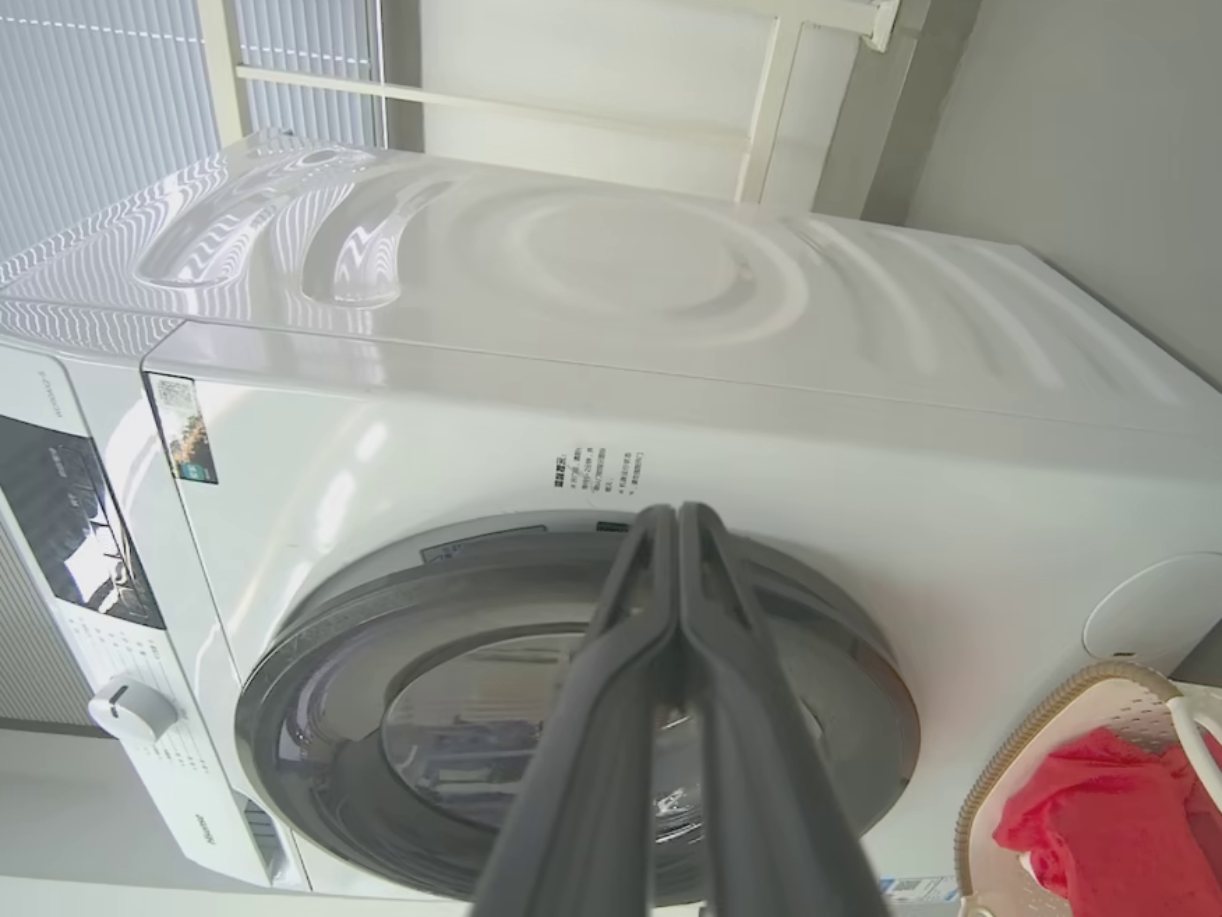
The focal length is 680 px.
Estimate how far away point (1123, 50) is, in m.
0.685
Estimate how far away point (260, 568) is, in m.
0.430
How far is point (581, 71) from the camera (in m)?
1.231
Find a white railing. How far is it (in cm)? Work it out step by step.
Pixel: (783, 0)
Endpoints: (207, 56), (794, 56)
Apparent span = 794 - 207 = 587 px
Actual span ≈ 94.6 cm
Distance from the camera = focal length * actual span / apparent span = 680 * 94.6 / 587 = 109.6 cm
